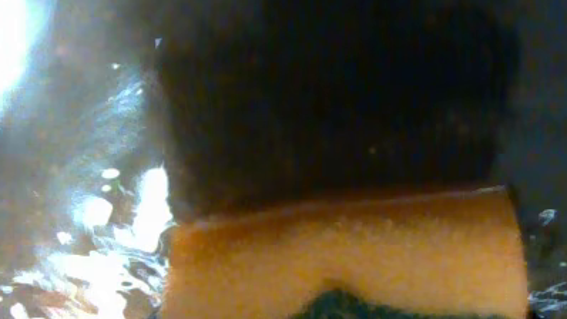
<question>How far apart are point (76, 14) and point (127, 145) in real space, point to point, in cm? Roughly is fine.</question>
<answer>2 cm.</answer>
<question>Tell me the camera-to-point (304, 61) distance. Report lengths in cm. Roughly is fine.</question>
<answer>7 cm.</answer>
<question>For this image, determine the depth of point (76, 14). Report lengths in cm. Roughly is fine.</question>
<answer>7 cm.</answer>
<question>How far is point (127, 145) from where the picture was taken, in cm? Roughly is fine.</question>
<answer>8 cm.</answer>
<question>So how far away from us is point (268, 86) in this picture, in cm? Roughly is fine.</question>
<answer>7 cm.</answer>
